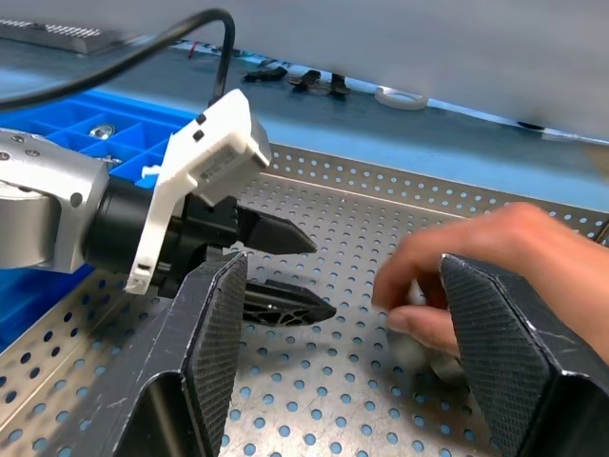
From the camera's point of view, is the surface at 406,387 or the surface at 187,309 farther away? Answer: It would be the surface at 406,387.
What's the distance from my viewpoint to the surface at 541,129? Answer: Around 673mm.
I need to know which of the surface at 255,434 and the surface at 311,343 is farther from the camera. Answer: The farther one is the surface at 311,343.
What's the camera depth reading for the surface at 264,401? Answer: Somewhere near 225mm.
